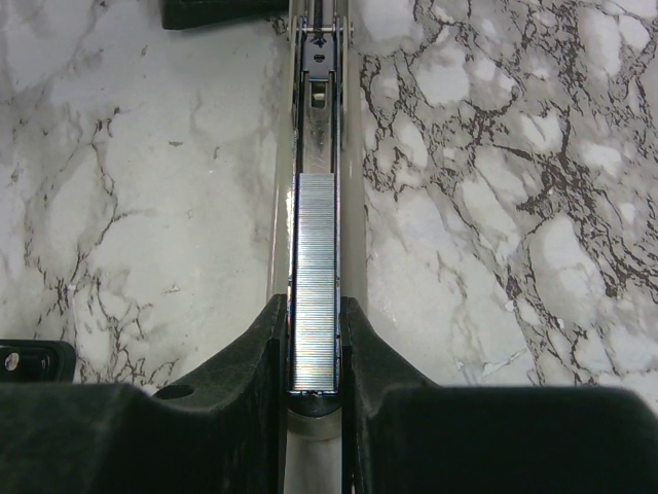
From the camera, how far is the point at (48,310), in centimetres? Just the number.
17.7
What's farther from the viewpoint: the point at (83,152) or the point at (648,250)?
point at (83,152)
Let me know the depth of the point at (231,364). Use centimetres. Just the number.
8.9
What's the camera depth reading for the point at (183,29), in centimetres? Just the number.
21.3
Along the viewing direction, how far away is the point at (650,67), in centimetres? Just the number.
17.7
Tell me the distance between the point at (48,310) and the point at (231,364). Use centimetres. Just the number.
12.8
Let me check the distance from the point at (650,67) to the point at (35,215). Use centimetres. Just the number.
26.3
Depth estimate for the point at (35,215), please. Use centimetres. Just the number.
19.2
